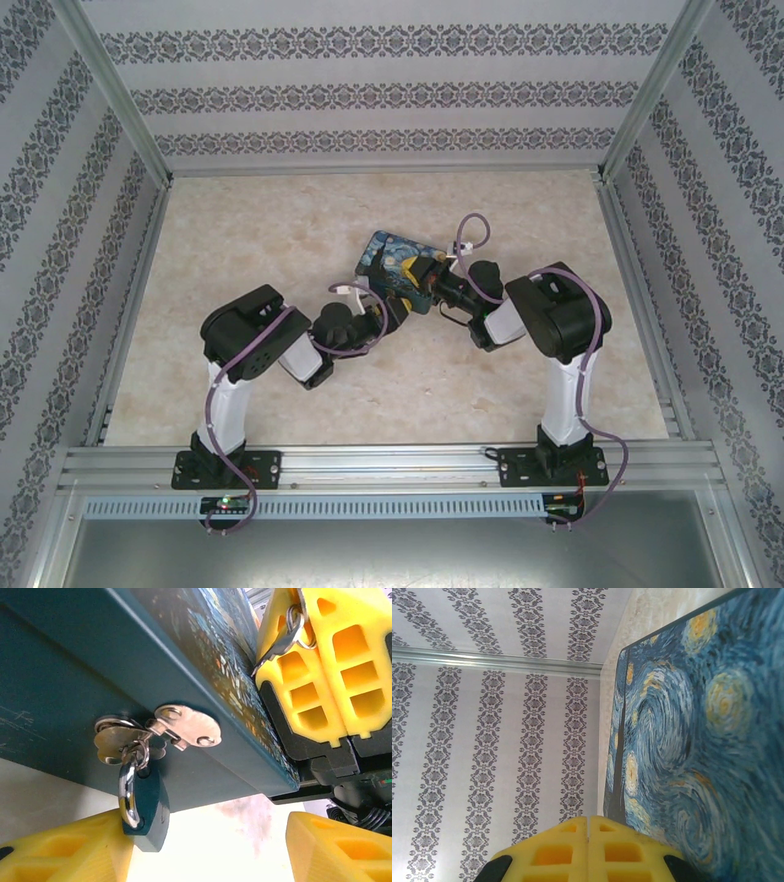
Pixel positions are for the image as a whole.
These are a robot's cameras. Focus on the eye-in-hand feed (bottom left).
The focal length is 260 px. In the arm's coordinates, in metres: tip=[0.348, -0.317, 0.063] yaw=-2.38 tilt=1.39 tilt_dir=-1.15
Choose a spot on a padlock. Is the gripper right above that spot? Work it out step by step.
Padlock: at (145, 808)
Where the gripper would land: (172, 831)
Gap right in the image ≈ -0.020 m
Gap up in the image ≈ -0.001 m
Image right, in the arm's axes = (cos(yaw), sin(yaw)) = (cos(-2.38), sin(-2.38)) = (-0.724, -0.690)
Image up, in the arm's axes = (-sin(yaw), cos(yaw)) = (0.690, -0.724)
Move = gap right × image right + gap up × image up = -0.020 × (-0.724, -0.690) + (-0.001) × (0.690, -0.724) = (0.014, 0.015) m
Goal = tip + move = (0.348, -0.317) + (0.014, 0.015) = (0.362, -0.302) m
Distance to move = √(0.014² + 0.015²) = 0.021 m
Lined up (within 0.02 m)? 0.021 ≥ 0.02, so no
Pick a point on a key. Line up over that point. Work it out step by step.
Key: at (286, 641)
Where the gripper would land: (172, 831)
Gap right in the image ≈ -0.030 m, after correcting for the viewing angle (in raw pixels, the point is right of the landing spot)
Gap up in the image ≈ 0.041 m
Image right, in the arm's axes = (cos(yaw), sin(yaw)) = (cos(-2.38), sin(-2.38)) = (-0.724, -0.690)
Image up, in the arm's axes = (-sin(yaw), cos(yaw)) = (0.690, -0.724)
Move = gap right × image right + gap up × image up = -0.030 × (-0.724, -0.690) + 0.041 × (0.690, -0.724) = (0.050, -0.009) m
Goal = tip + move = (0.348, -0.317) + (0.050, -0.009) = (0.398, -0.326) m
Distance to move = √(0.050² + (-0.009)²) = 0.051 m
Lined up before moving (within 0.02 m)? 0.051 ≥ 0.02, so no
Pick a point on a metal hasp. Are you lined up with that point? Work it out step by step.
Metal hasp: at (182, 725)
Where the gripper would land: (172, 831)
Gap right in the image ≈ -0.041 m, after correcting for the viewing angle (in raw pixels, the point is right of the landing spot)
Gap up in the image ≈ 0.008 m
Image right, in the arm's axes = (cos(yaw), sin(yaw)) = (cos(-2.38), sin(-2.38)) = (-0.724, -0.690)
Image up, in the arm's axes = (-sin(yaw), cos(yaw)) = (0.690, -0.724)
Move = gap right × image right + gap up × image up = -0.041 × (-0.724, -0.690) + 0.008 × (0.690, -0.724) = (0.035, 0.022) m
Goal = tip + move = (0.348, -0.317) + (0.035, 0.022) = (0.383, -0.295) m
Distance to move = √(0.035² + 0.022²) = 0.041 m
Lined up (within 0.02 m)? 0.041 ≥ 0.02, so no
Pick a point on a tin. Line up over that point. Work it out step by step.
Tin: at (80, 652)
Where the gripper would land: (172, 831)
Gap right in the image ≈ -0.069 m
Gap up in the image ≈ 0.004 m
Image right, in the arm's axes = (cos(yaw), sin(yaw)) = (cos(-2.38), sin(-2.38)) = (-0.724, -0.690)
Image up, in the arm's axes = (-sin(yaw), cos(yaw)) = (0.690, -0.724)
Move = gap right × image right + gap up × image up = -0.069 × (-0.724, -0.690) + 0.004 × (0.690, -0.724) = (0.053, 0.045) m
Goal = tip + move = (0.348, -0.317) + (0.053, 0.045) = (0.401, -0.272) m
Distance to move = √(0.053² + 0.045²) = 0.070 m
Lined up before moving (within 0.02 m)? 0.070 ≥ 0.02, so no
